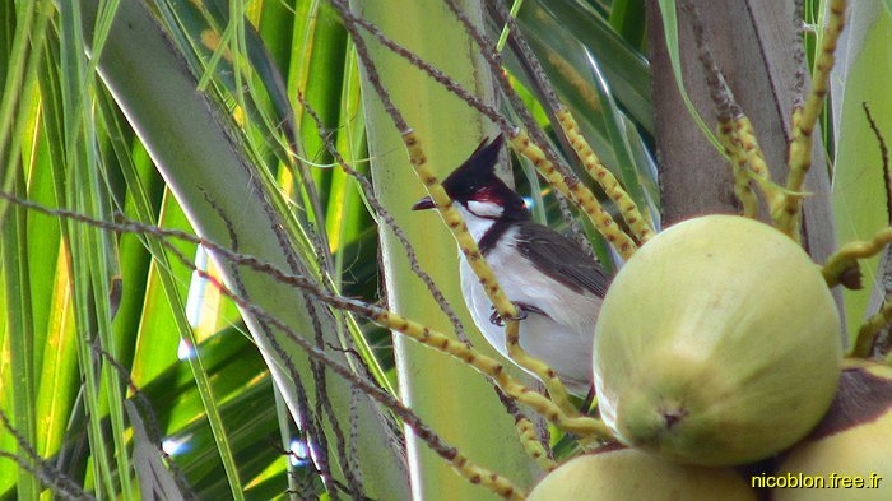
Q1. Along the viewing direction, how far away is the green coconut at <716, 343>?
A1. 1.28 m

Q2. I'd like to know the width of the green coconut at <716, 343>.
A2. 0.17 m

